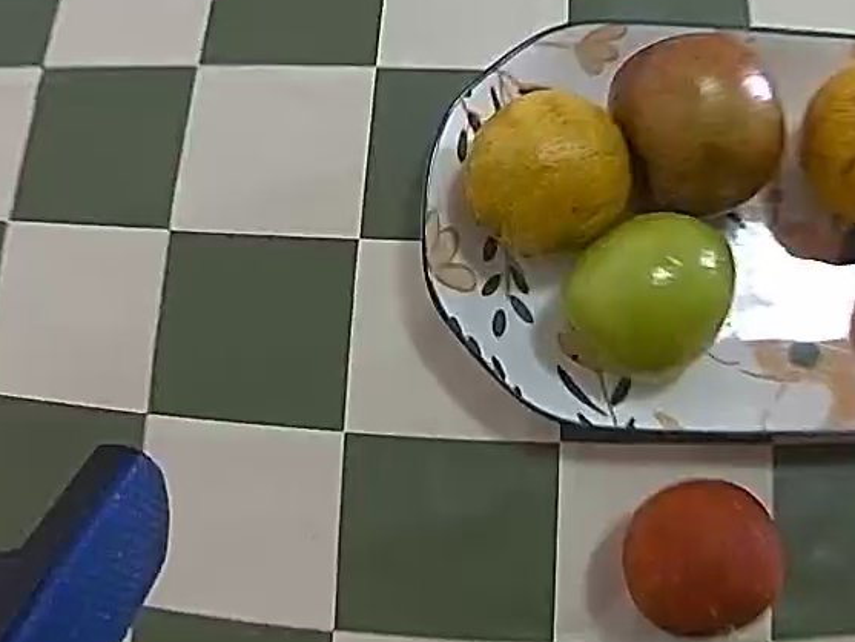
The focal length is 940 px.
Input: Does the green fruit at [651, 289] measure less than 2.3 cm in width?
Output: no
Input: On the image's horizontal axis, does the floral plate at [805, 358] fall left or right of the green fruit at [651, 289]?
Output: right
